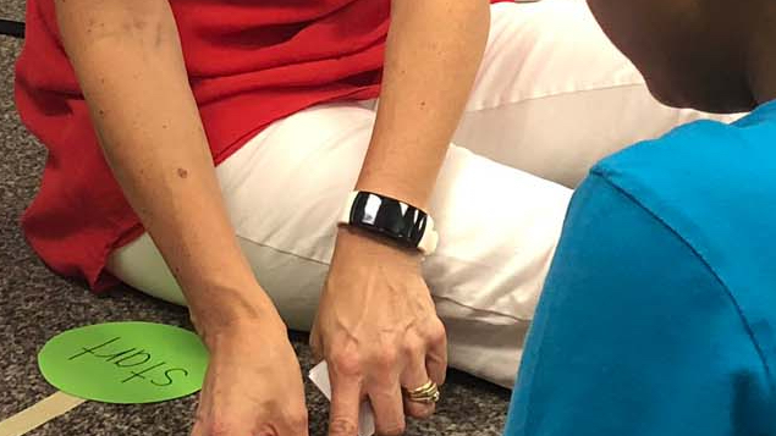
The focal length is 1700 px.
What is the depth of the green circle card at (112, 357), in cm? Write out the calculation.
Endpoints: (36, 363), (207, 363)
Actual span ~ 12.1 cm
Span in the image = 207 - 36 = 171 px
Depth = focal length * actual span / span in the image = 1700 * 12.1 / 171 = 120.3 cm
